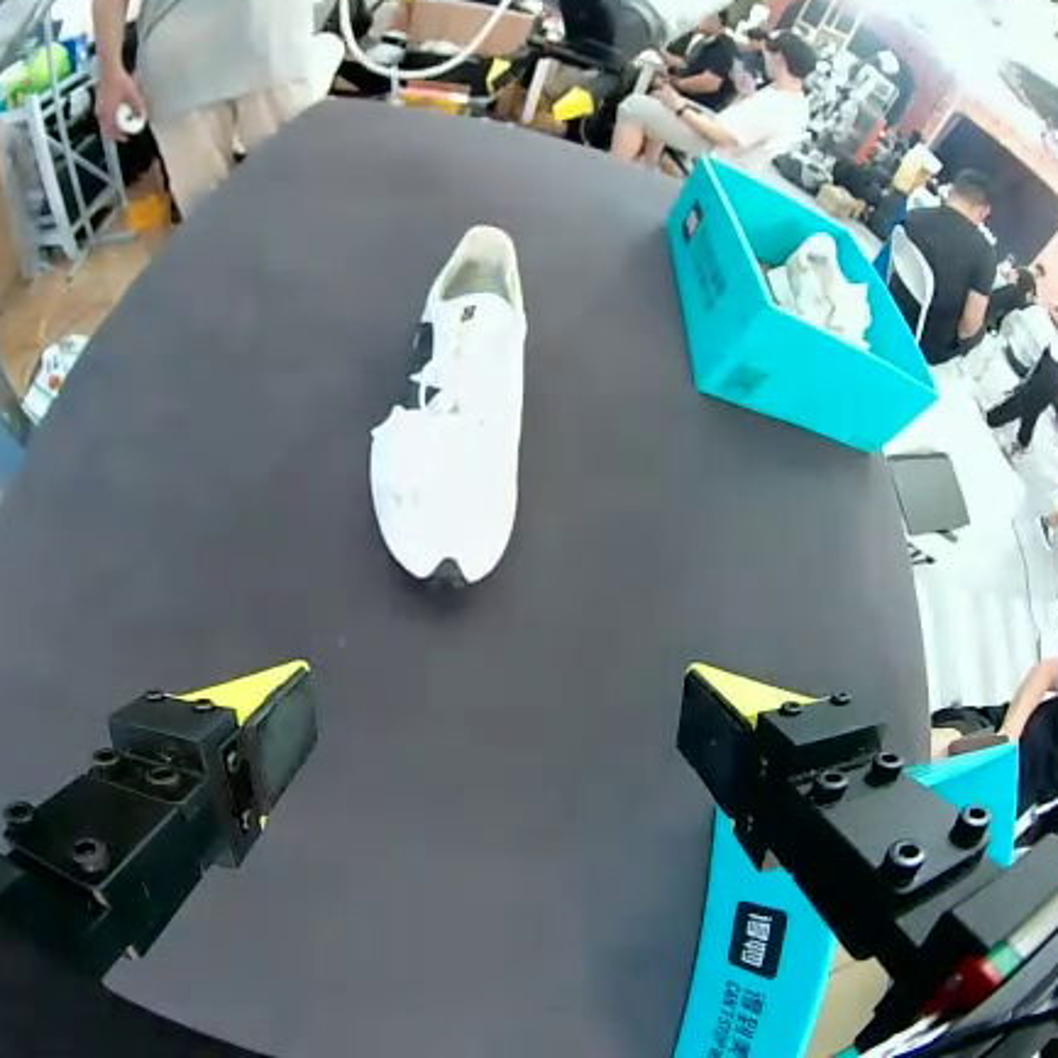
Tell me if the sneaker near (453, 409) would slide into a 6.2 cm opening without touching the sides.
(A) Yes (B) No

(B) No

